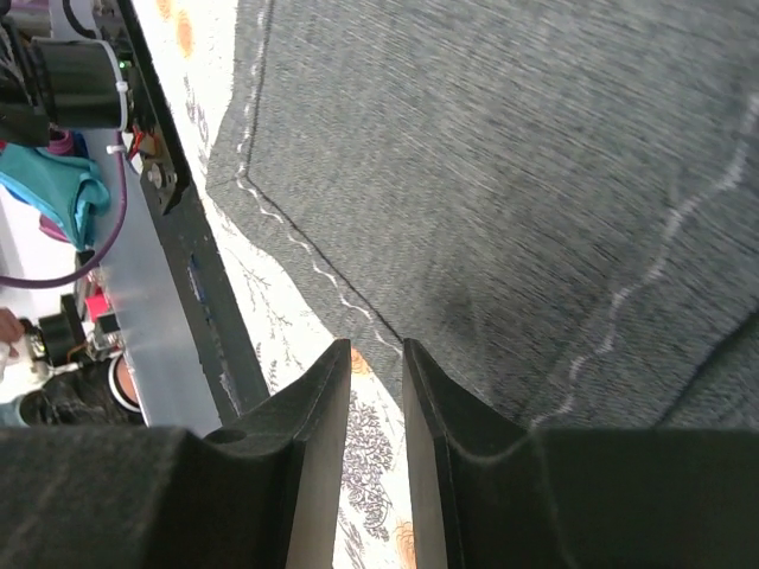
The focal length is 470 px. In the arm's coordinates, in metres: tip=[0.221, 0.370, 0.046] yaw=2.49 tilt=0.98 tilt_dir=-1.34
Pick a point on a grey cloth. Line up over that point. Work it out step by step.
Grey cloth: at (517, 178)
Going straight down, the gripper lands at: (428, 329)
Offset right in the picture ≈ 0.032 m
Offset up in the picture ≈ 0.054 m
Picture right, in the arm's axes = (cos(yaw), sin(yaw)) = (cos(2.49), sin(2.49)) = (-0.795, 0.606)
Picture up, in the arm's axes = (-sin(yaw), cos(yaw)) = (-0.606, -0.795)
Move = offset right * picture right + offset up * picture up = 0.032 * (-0.795, 0.606) + 0.054 * (-0.606, -0.795) = (-0.058, -0.024) m
New position = tip + move = (0.221, 0.370) + (-0.058, -0.024) = (0.163, 0.346) m
Distance to move = sqrt((-0.058)^2 + (-0.024)^2) = 0.063 m
Lined up before moving (within 0.02 m)? 0.063 >= 0.02, so no
